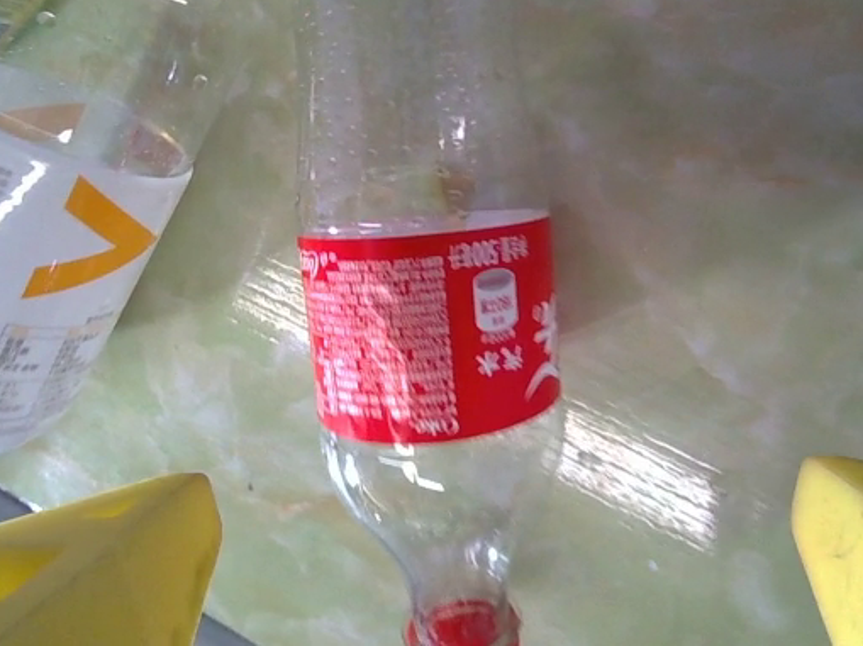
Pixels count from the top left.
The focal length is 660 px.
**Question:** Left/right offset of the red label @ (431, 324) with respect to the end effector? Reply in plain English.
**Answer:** Measured left/right from the fingertips, the red label @ (431, 324) sits 0.014 meters to the left.

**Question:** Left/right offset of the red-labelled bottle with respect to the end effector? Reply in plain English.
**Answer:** Measured left/right from the fingertips, the red-labelled bottle sits 0.016 meters to the left.

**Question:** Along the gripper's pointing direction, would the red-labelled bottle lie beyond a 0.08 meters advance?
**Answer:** no

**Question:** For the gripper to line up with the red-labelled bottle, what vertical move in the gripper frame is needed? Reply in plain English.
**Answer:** In the wrist view, the vertical jog that puts the tool tip in line with the red-labelled bottle is 0.014 meters up.

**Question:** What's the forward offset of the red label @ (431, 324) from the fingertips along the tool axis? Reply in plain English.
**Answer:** Along where the gripper points, the separation between its tips and the red label @ (431, 324) is 0.048 meters.

